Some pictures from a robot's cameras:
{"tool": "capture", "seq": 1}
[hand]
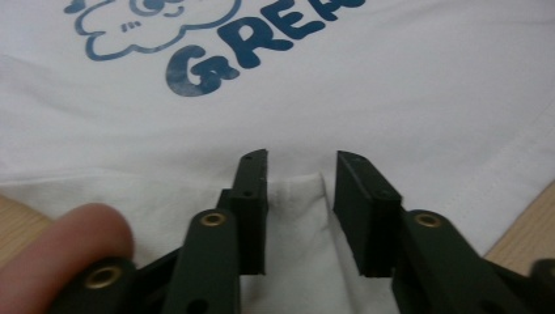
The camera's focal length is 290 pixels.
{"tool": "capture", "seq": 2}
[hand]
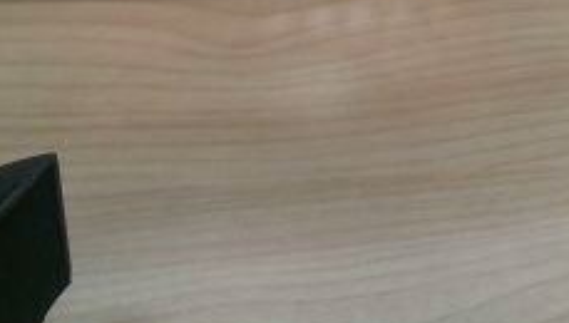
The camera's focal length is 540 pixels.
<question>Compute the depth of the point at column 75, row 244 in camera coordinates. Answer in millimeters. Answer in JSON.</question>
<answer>{"value_mm": 129}</answer>
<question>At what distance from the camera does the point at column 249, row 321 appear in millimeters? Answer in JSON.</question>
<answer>{"value_mm": 121}</answer>
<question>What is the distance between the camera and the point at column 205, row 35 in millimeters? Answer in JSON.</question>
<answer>{"value_mm": 171}</answer>
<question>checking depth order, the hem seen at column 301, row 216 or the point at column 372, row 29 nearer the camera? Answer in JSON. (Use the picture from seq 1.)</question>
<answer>{"value": "hem seen at column 301, row 216"}</answer>
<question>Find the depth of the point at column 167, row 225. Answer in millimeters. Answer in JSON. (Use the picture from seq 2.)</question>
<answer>{"value_mm": 133}</answer>
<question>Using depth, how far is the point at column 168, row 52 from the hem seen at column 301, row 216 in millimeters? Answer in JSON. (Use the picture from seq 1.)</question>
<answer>{"value_mm": 121}</answer>
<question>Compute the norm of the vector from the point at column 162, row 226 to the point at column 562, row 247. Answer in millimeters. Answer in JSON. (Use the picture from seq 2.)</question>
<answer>{"value_mm": 100}</answer>
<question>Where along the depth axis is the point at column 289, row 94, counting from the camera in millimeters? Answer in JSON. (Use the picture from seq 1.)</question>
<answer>{"value_mm": 143}</answer>
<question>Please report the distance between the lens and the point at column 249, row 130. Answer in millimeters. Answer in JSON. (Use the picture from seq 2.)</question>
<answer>{"value_mm": 151}</answer>
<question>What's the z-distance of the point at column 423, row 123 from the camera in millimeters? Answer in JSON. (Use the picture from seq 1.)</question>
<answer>{"value_mm": 132}</answer>
